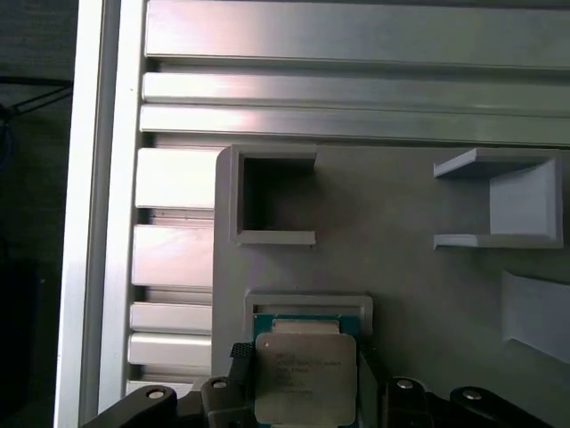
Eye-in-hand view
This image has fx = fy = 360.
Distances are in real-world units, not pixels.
| spatial distance the spot at pixel (443,299) to the spot at pixel (37,375) | 1.233 m |
| camera range to the cpu | 0.145 m |
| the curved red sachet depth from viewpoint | not in the image |
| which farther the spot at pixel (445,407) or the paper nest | paper nest not found |
